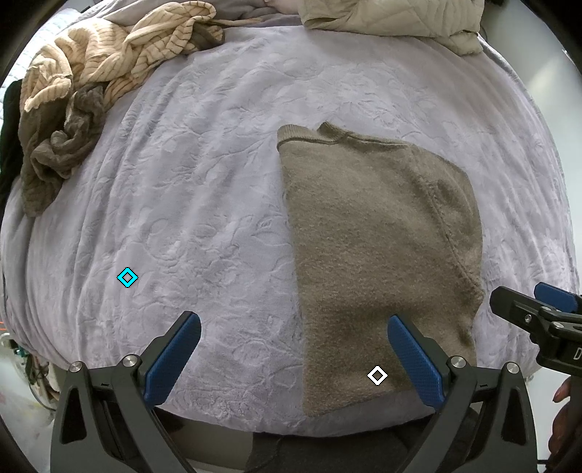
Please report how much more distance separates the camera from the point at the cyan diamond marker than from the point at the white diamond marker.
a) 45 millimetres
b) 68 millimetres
b
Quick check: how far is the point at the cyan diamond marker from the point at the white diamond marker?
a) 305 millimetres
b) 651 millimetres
a
